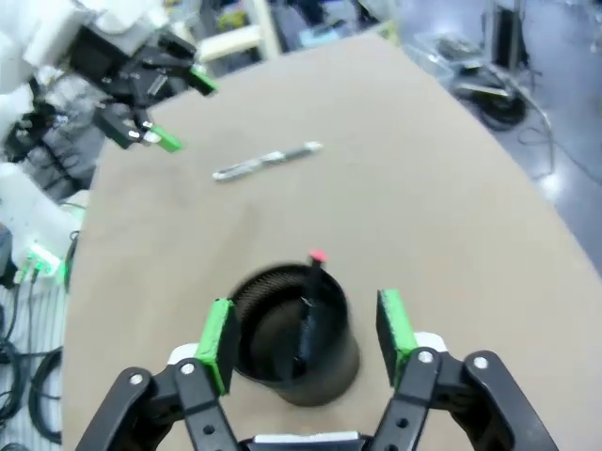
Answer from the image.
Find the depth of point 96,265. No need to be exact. 395 mm
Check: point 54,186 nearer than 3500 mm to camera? yes
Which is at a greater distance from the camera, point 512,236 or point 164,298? point 164,298
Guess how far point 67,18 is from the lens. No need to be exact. 195 mm
